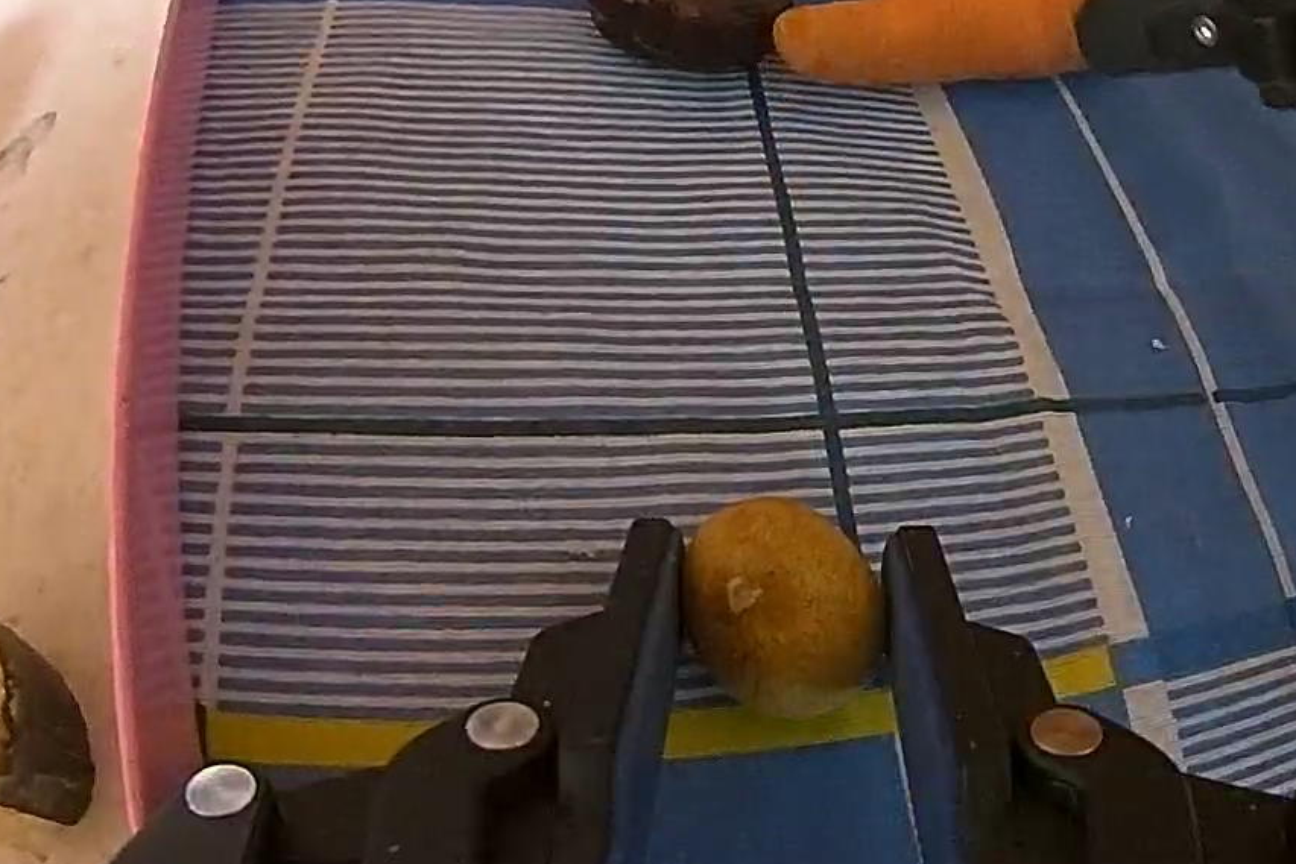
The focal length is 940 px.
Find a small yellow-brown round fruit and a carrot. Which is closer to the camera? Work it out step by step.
Small yellow-brown round fruit: pixel (781, 600), depth ≈ 10.6 cm
Carrot: pixel (1000, 17), depth ≈ 18.8 cm
Compare the depths: 10.6 < 18.8
Answer: small yellow-brown round fruit
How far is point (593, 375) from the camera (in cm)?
14.0
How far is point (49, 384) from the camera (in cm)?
11.2
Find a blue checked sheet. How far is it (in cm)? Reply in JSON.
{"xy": [1254, 409], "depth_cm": 16.5}
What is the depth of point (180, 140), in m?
0.130
